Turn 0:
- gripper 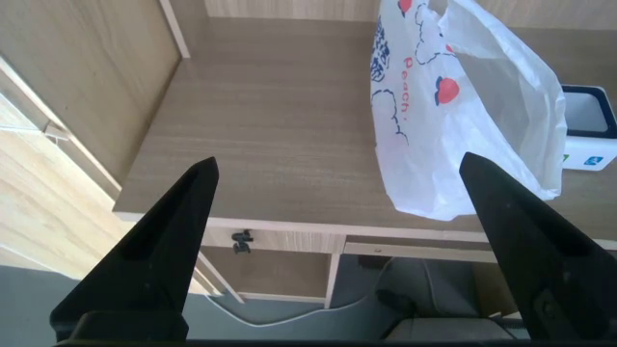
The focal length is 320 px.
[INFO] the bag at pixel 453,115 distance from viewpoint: 31.6 cm.
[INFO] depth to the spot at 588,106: 45.0 cm.
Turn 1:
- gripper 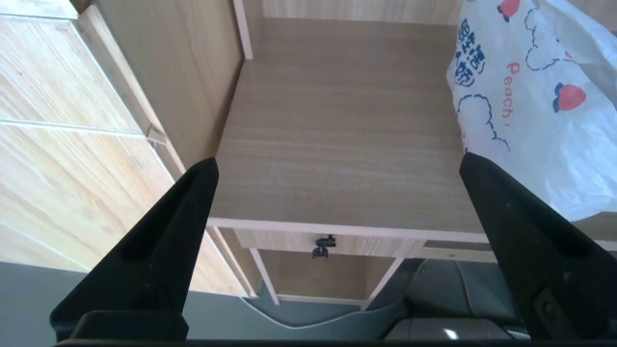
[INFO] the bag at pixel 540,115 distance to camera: 34.1 cm.
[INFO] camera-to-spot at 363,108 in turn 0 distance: 53.4 cm.
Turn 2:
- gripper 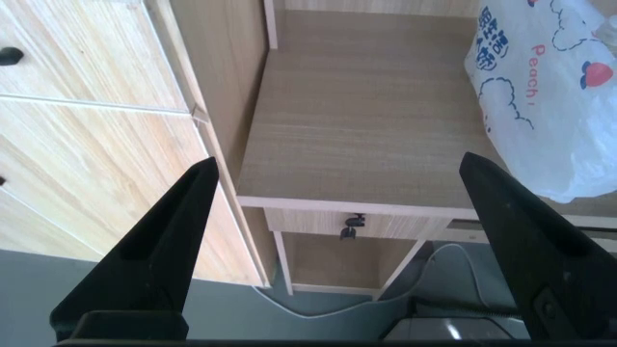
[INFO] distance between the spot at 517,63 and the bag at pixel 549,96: 6.9 cm.
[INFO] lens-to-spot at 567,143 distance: 36.4 cm.
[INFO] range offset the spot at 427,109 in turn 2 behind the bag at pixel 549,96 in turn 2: 15.4 cm.
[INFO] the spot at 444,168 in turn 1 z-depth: 46.4 cm.
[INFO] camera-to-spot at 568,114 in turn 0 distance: 44.8 cm.
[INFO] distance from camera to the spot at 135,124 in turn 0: 50.4 cm.
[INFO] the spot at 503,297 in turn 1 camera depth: 104.3 cm.
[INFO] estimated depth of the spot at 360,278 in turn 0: 107.1 cm.
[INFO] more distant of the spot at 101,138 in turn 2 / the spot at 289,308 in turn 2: The spot at 289,308 in turn 2.
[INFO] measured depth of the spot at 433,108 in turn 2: 53.2 cm.
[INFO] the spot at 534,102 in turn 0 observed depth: 39.4 cm.
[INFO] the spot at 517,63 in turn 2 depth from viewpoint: 41.6 cm.
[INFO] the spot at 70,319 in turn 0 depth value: 6.6 cm.
